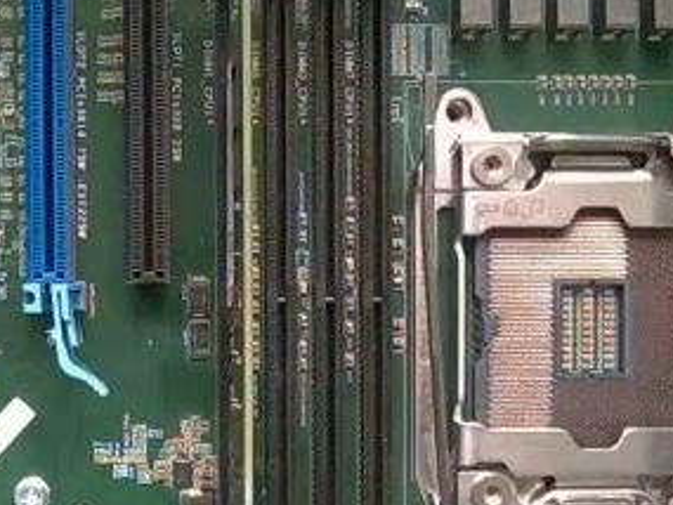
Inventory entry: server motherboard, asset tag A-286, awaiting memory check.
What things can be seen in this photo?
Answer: A green circuit board with a blue slot, black slots, a metal-framed processor socket and small electronic components.
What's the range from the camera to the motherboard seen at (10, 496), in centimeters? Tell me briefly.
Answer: The motherboard seen at (10, 496) sits about 19.1 cm away.
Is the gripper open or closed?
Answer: Can't tell, no gripper is visible
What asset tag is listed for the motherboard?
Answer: A-286
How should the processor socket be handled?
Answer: Avoid touching its exposed contacts
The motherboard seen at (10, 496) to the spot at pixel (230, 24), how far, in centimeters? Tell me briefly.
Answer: Around 11.2 cm.
